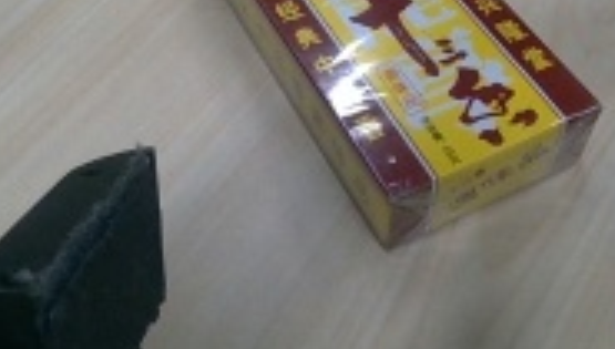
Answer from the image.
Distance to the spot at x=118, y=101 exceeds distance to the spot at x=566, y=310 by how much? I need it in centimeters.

3.9

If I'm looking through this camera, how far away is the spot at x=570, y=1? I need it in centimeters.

22.0

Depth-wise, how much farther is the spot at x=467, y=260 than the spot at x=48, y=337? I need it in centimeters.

10.3

